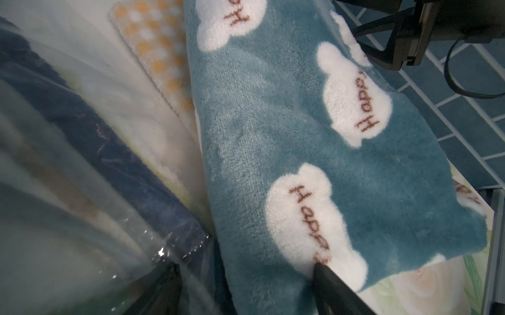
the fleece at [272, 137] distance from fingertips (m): 0.070
